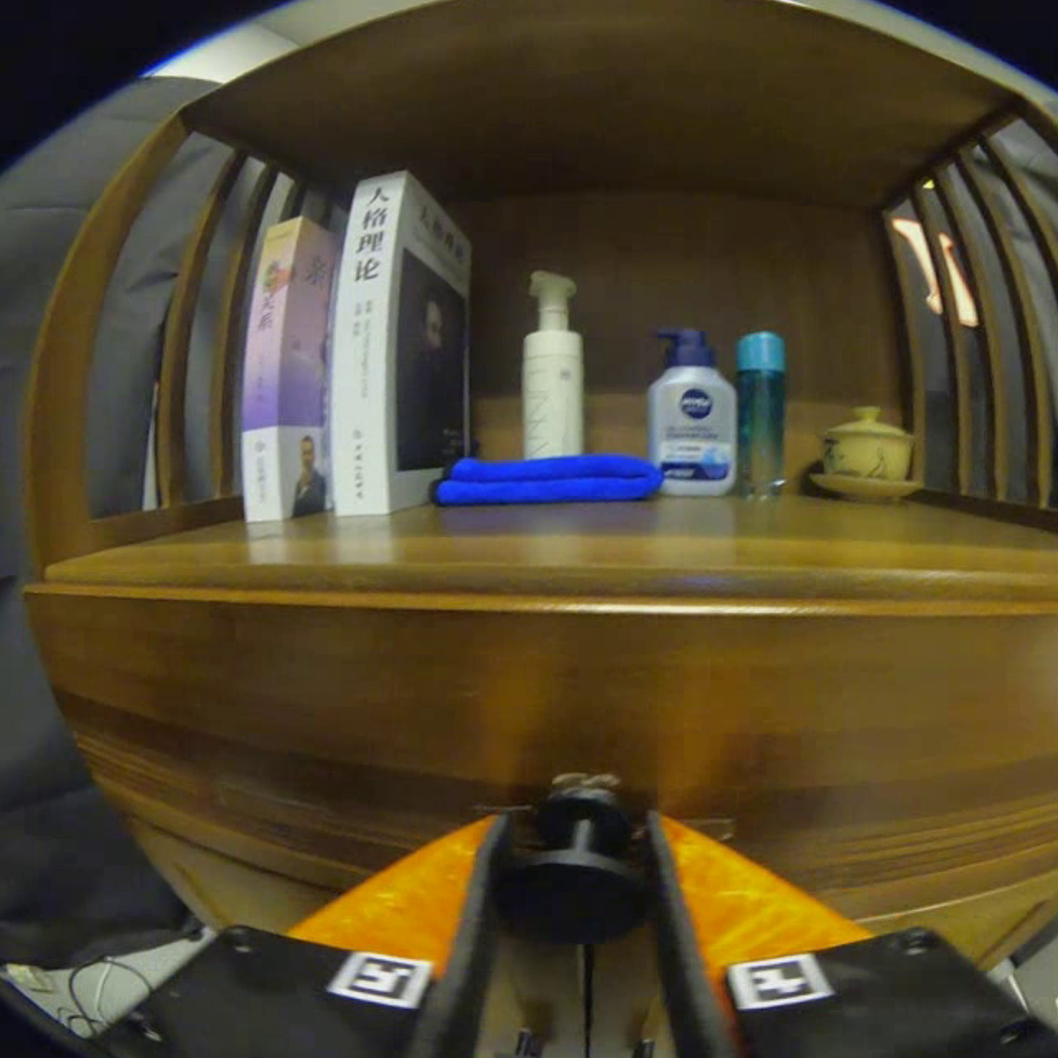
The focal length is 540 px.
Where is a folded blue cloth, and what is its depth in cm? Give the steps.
Position in the image: (546, 472)
Opposite edges: (435, 483), (662, 476)
Apparent size = √((662 - 435)² + (483 - 476)²) = 227 px
Real size ≈ 13.7 cm
Depth = focal length · real size / apparent size = 540 · 13.7 / 227 = 32.6 cm
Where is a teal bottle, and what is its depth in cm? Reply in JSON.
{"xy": [758, 407], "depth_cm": 34.9}
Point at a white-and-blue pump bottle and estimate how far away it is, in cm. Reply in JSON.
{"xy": [694, 416], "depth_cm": 33.9}
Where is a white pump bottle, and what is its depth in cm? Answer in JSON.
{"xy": [552, 376], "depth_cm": 34.5}
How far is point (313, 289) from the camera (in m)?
0.251
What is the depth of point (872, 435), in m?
0.337
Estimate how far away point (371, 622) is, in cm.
13.6
